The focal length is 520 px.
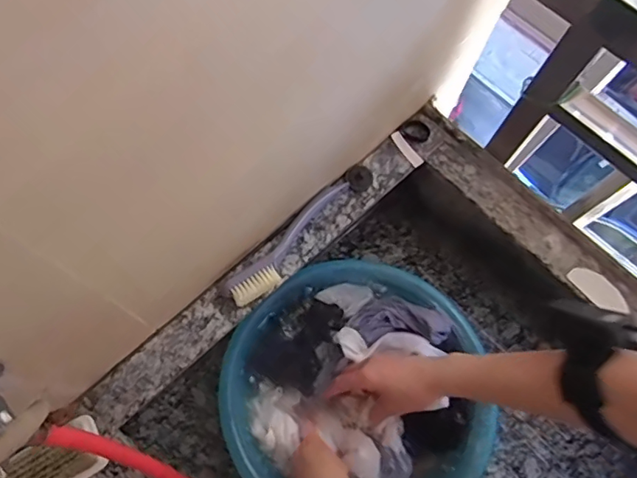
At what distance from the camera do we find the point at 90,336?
60.6 cm

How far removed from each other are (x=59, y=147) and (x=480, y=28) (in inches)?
21.09

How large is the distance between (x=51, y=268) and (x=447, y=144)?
1.802ft

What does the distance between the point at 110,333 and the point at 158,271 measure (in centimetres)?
9.6

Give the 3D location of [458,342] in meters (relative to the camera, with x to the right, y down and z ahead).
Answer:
(0.192, 0.145, 0.753)

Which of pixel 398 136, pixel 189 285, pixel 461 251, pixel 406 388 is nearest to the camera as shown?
pixel 406 388

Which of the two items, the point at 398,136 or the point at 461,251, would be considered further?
the point at 461,251

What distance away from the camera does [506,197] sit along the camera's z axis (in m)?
0.742

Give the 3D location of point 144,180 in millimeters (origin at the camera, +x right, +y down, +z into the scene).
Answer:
(-215, -72, 627)

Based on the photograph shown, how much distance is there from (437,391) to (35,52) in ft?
1.851

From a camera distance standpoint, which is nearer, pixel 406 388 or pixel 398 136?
pixel 406 388

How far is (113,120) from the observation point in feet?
1.896

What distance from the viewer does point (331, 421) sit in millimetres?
715

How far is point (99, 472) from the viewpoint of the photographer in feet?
1.945

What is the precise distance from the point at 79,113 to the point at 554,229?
614 millimetres

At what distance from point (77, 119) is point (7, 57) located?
91 mm

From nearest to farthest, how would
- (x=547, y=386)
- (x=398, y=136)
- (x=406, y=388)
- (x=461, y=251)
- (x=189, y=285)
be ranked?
(x=547, y=386), (x=406, y=388), (x=189, y=285), (x=398, y=136), (x=461, y=251)

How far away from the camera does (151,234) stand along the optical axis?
651 millimetres

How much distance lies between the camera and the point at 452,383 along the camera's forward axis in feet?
1.924

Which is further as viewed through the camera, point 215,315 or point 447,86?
point 447,86

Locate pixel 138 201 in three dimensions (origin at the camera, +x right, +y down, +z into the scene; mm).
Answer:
(-225, -47, 635)

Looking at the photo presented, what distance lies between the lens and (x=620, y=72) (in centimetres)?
54.0

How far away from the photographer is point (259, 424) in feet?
2.253
